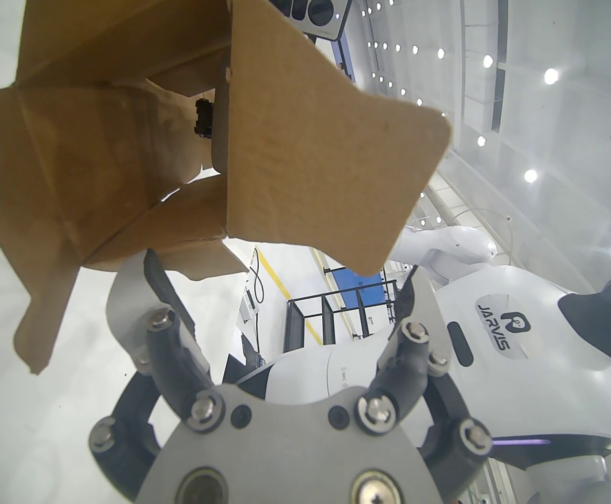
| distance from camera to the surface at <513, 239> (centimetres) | 375 |
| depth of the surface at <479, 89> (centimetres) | 354 |
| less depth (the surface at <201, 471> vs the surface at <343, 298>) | surface at <201, 471> |
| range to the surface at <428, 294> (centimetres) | 10 |
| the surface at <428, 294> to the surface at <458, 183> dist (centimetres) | 588 |
